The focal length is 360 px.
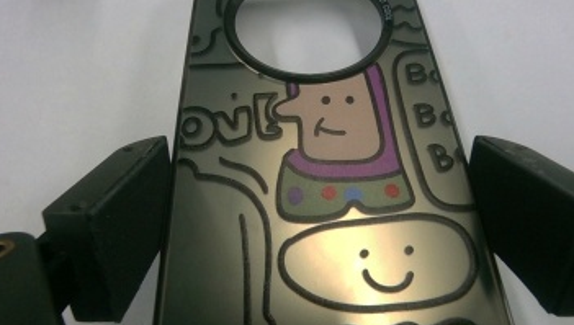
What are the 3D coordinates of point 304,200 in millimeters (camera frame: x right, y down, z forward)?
(4, 8, 79)

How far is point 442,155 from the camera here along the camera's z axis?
0.084m

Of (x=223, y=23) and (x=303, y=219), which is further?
(x=223, y=23)

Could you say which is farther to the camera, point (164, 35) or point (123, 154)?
point (164, 35)

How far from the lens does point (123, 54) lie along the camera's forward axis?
0.131 meters

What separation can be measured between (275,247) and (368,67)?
0.180 feet

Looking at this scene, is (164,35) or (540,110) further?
(164,35)

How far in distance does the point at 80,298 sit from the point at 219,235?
2.7cm

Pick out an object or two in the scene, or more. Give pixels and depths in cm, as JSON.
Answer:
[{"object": "case", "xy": [332, 170], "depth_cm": 8.3}]

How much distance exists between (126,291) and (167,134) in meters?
0.057

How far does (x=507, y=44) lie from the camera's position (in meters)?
0.125

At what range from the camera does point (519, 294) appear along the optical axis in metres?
0.082

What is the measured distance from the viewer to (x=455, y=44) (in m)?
0.126

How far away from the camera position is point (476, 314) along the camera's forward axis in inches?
2.66

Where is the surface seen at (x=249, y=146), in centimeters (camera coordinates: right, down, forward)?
(-0.9, -0.4, 8.6)

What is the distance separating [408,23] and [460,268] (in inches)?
2.81

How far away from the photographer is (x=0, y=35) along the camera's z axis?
0.139 m

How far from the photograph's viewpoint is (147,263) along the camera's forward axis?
76mm
